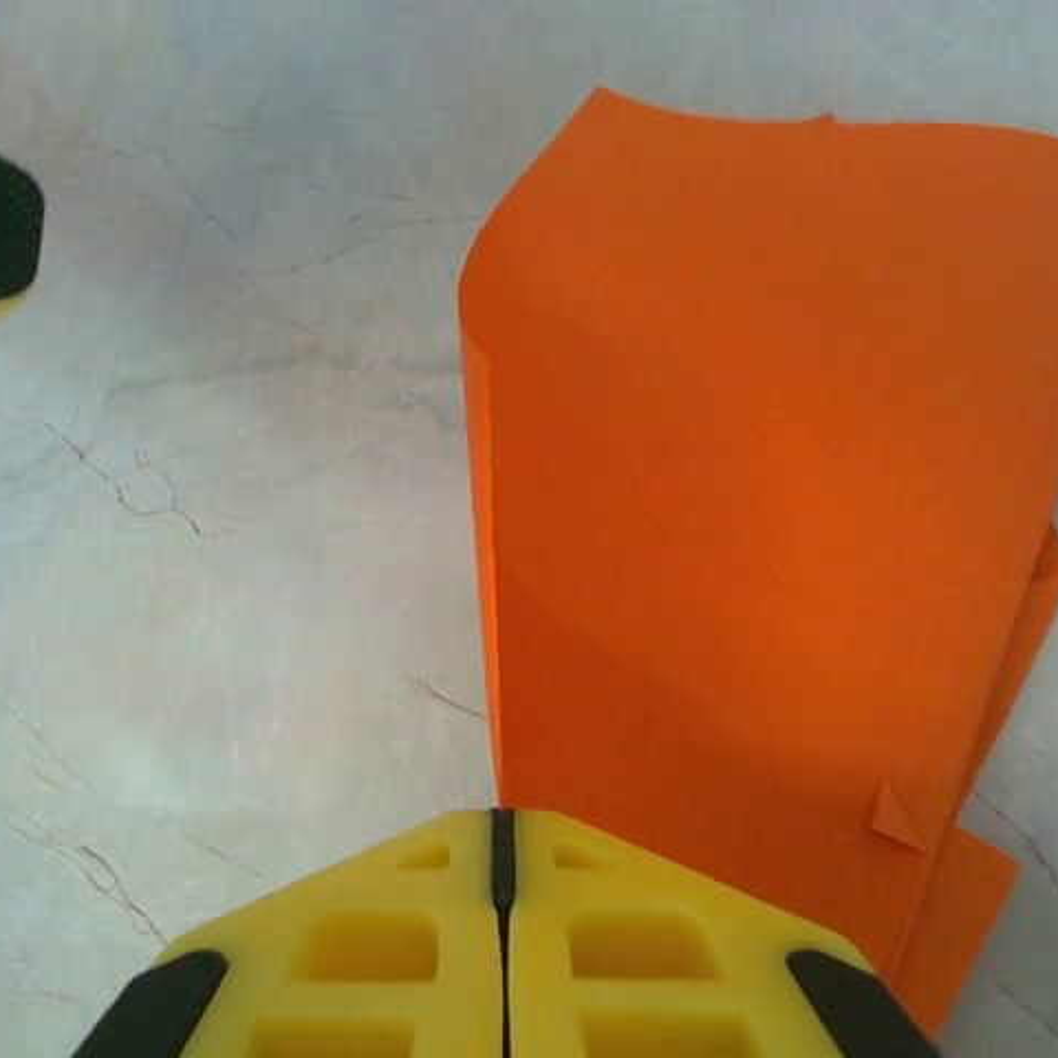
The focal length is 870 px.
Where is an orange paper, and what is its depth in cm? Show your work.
Position in the image: (783, 364)
Opposite edges: (471, 407), (1032, 574)
Size in pixels = √((1032 − 471)² + (574 − 407)²) = 585 px
Physical size ≈ 9.4 cm
Depth = focal length × physical size / size in pixels = 870 × 9.4 / 585 = 14.0 cm
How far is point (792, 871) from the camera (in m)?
0.109
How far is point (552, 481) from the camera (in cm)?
14.6
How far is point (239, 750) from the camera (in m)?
0.160
